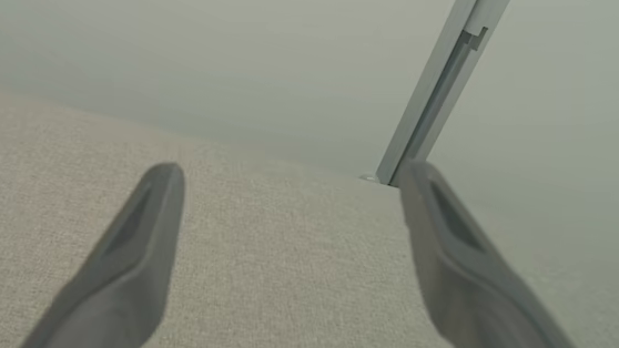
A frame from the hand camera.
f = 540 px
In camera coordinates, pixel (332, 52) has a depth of 73.5 centimeters.
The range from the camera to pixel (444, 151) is 84.8 centimeters.
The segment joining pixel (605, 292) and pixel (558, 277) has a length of 4.7 centimeters.
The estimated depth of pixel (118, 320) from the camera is 7.4 centimeters.
